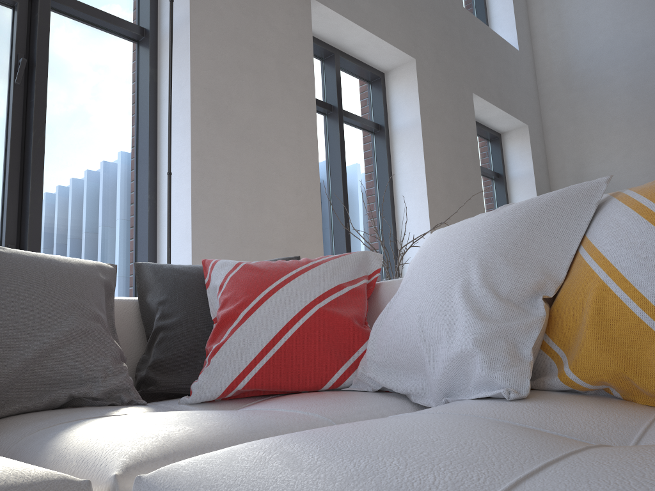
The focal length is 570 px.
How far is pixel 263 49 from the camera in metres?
3.58

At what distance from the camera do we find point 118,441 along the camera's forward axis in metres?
0.77

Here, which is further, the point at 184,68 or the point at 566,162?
the point at 566,162

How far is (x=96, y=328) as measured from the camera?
132cm

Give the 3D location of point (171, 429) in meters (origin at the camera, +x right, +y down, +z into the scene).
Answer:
(-0.22, 0.26, 0.81)

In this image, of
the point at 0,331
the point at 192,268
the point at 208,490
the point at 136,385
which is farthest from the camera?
the point at 192,268

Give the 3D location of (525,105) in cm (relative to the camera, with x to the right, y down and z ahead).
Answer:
(232, -164, 666)

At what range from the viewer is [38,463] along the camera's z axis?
814 millimetres

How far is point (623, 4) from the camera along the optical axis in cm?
645

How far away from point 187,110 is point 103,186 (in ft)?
2.06

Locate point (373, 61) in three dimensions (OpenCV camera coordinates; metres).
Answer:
(0.40, -1.61, 4.95)

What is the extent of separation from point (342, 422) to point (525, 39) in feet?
23.3

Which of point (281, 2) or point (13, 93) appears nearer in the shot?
point (13, 93)

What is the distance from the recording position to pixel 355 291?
1482 millimetres

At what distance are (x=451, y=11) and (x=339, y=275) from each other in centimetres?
494

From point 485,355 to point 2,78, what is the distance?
9.41 ft

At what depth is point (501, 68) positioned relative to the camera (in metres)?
6.31

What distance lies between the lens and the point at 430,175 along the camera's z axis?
4816 millimetres

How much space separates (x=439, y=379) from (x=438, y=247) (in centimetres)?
30

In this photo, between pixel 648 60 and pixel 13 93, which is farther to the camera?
pixel 648 60

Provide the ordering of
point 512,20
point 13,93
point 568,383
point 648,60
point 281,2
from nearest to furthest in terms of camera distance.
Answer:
point 568,383
point 13,93
point 281,2
point 648,60
point 512,20

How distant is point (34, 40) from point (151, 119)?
695mm

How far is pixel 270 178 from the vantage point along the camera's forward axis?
3.44 m
